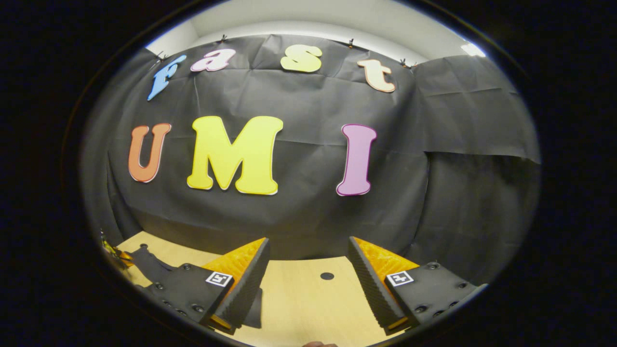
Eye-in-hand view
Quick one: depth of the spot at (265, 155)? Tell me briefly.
21.9 inches, roughly.

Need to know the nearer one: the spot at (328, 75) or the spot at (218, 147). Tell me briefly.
The spot at (218, 147) is the nearer one.

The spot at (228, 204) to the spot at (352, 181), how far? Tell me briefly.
Around 20.2 inches.

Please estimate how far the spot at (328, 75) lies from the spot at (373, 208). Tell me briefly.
I get 30.8 inches.

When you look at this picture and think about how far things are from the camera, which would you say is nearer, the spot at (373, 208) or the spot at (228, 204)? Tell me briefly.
The spot at (228, 204) is in front.

